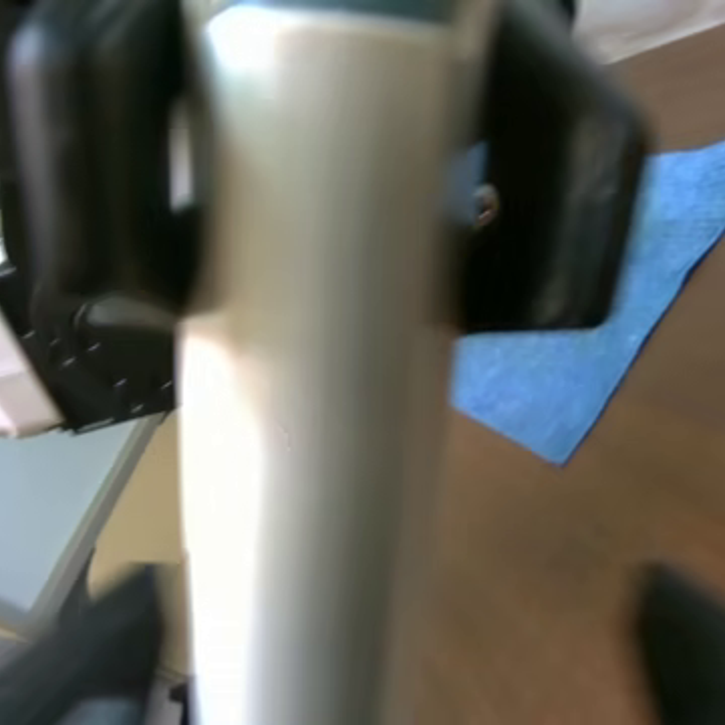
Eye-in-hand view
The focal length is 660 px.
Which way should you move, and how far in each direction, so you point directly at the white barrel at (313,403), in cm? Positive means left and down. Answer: [0.9, -3.9]
